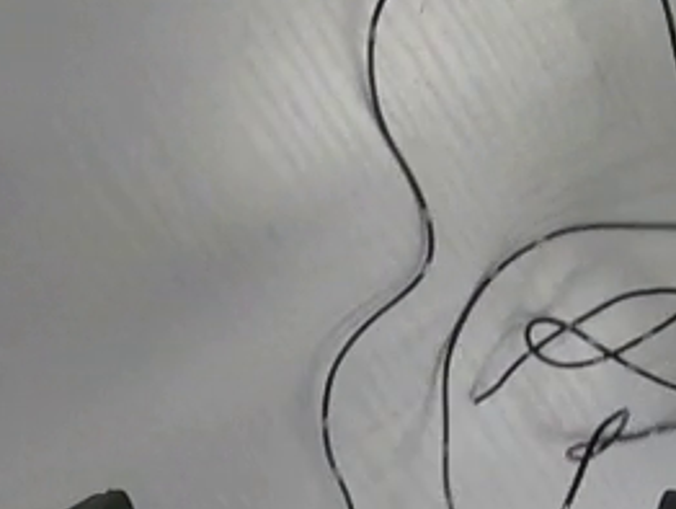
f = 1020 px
Q: How far back from the lens is pixel (584, 145)?
A. 0.088 m
B. 0.251 m
C. 0.149 m
D. 0.053 m
A: B
Q: Please verify whether the lens is less than 0.14 m from pixel (70, 484).
A. No
B. Yes
A: A
Q: Pixel (269, 368) closer than 0.1 m to the lens?
A. Yes
B. No
A: B
Q: Give the depth of pixel (398, 158) relative to the camera.
A. 0.989 m
B. 0.245 m
C. 1.986 m
D. 0.493 m
A: B
Q: Say the depth of pixel (181, 169).
A. 0.239 m
B. 0.358 m
A: A
Q: Is distance camera to pixel (628, 507) smaller than 0.4 m?
A. Yes
B. No
A: A
Q: Distance, pixel (29, 192) to pixel (628, 507)?
A. 0.085 m
B. 0.177 m
A: B
Q: Please determine how far apart pixel (584, 145) and pixel (181, 169) are.
A. 0.099 m
B. 0.461 m
C. 0.213 m
A: A
